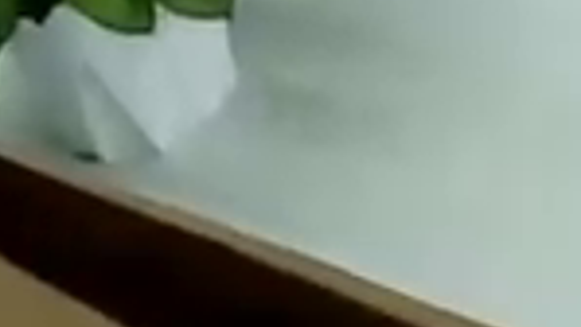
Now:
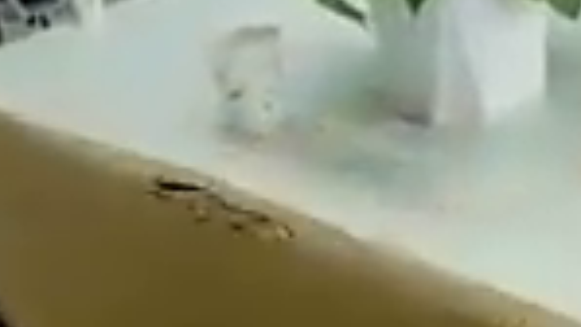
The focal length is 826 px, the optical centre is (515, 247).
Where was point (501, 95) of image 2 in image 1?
[171, 119]
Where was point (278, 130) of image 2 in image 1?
out of view
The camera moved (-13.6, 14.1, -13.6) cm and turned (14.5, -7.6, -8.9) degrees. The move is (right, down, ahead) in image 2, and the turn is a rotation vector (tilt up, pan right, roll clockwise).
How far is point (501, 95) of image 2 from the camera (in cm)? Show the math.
Match in image 1: (171, 119)
Lens distortion: too large to triangulate
Estimated depth: about 66.7 cm
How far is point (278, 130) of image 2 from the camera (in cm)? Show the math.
Match in image 1: out of view, so can't triangulate
Estimated depth: about 69.7 cm
